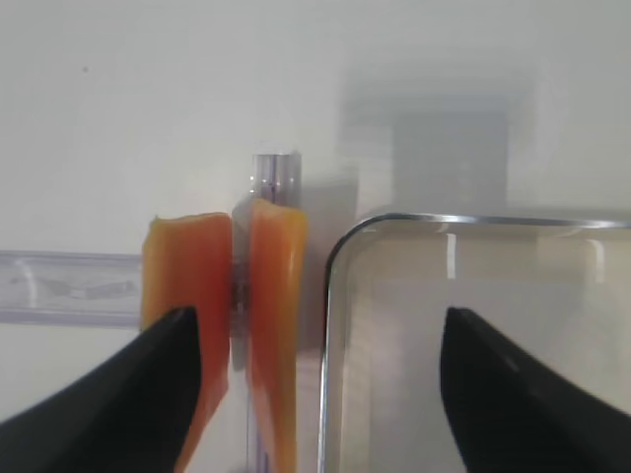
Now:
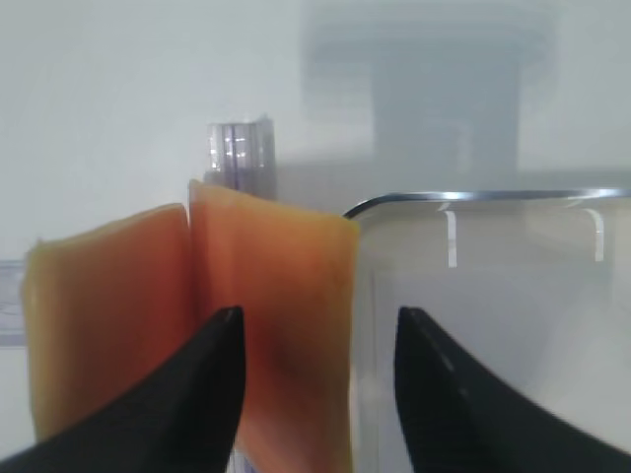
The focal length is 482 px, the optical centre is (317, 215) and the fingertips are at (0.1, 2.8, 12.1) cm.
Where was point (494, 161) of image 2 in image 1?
[488, 194]
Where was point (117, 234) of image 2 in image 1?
[194, 223]
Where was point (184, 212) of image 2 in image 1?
[230, 220]
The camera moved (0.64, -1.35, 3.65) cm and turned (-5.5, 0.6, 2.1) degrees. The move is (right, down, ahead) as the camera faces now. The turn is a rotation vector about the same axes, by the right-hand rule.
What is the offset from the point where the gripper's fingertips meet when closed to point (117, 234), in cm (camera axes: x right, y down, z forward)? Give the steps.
Match in image 1: (194, 223)
Lens distortion: small
Without the rotation = (194, 223) rotated by (5.5, -0.6, -2.1) degrees = (188, 181)
Disparity in x = 188 - 117 = 71 px
Pixels from centre = 188 - 317 = -129 px
Depth = (focal length × move right - pixels from centre × move ahead) / disparity = (482 × 0.64 - (-129) × 3.65) / 71 = (308.48 - (-470.85)) / 71 = 779.33 / 71 = 11.0 cm
Right of the camera = (x - centre x) × depth / focal length = (117 - 317) × 11.0 / 482 = -4.6 cm
Down from the camera = (y - centre y) × depth / focal length = (234 - 215) × 11.0 / 482 = 0.4 cm
From the fingertips = (right, down, depth) - fingertips = (-4.6, 0.4, 11.0) - (0.1, 2.8, 12.1) = (-4.7, -2.4, -1.1) cm
Between the fingers? no
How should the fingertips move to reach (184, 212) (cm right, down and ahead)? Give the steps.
Match in image 1: (230, 220)
Lens distortion: small
Without the rotation = (230, 220) rotated by (5.5, -0.6, -2.1) degrees = (224, 177)
Disparity in x = 224 - 184 = 40 px
Pixels from centre = 224 - 317 = -93 px
Depth = (focal length × move right - pixels from centre × move ahead) / disparity = (482 × 0.64 - (-93) × 3.65) / 40 = (308.48 - (-339.45)) / 40 = 647.93 / 40 = 16.2 cm
Right of the camera = (x - centre x) × depth / focal length = (184 - 317) × 16.2 / 482 = -4.5 cm
Down from the camera = (y - centre y) × depth / focal length = (212 - 215) × 16.2 / 482 = -0.1 cm
From the fingertips = (right, down, depth) - fingertips = (-4.5, -0.1, 16.2) - (0.1, 2.8, 12.1) = (-4.6, -2.9, 4.1) cm
Between the fingers? no
